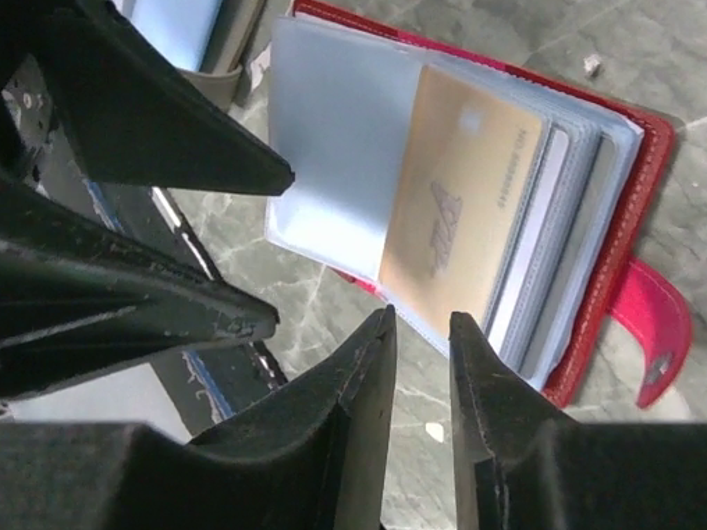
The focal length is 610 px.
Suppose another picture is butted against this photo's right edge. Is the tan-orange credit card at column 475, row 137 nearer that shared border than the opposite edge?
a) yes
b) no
a
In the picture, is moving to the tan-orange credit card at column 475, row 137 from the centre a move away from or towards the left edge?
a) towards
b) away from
b
